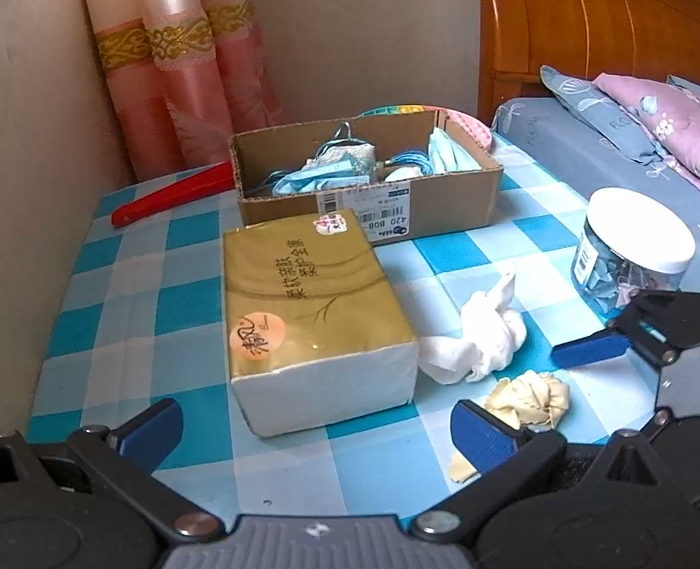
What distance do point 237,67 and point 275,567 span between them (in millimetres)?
685

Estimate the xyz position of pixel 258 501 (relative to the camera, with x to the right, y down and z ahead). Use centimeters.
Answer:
(-4.8, 11.7, 19.6)

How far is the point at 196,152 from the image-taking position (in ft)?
1.841

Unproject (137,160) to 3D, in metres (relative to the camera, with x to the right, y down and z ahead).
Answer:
(-0.346, -0.211, 0.596)

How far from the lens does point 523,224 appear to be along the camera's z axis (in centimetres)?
38.3

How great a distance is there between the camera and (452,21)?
3.464 ft

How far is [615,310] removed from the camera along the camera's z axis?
282mm

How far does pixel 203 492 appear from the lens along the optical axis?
0.199 meters

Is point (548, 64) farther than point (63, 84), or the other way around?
point (548, 64)

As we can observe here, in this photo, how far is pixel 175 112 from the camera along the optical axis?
53.1 centimetres

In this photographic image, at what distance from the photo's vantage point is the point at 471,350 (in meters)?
0.233

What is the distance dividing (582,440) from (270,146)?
0.378 m

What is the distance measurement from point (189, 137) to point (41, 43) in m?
0.270

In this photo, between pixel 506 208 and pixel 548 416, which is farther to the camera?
pixel 506 208

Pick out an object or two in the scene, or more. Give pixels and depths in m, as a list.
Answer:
- white-lidded jar (631, 255): 0.243 m
- bed (603, 149): 0.814 m
- gold tissue pack (305, 310): 0.217 m
- knotted white cloth (479, 335): 0.240 m
- knotted beige cloth (532, 396): 0.205 m

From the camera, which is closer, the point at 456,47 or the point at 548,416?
the point at 548,416

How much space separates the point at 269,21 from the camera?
3.114 feet

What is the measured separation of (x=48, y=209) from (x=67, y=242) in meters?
0.046
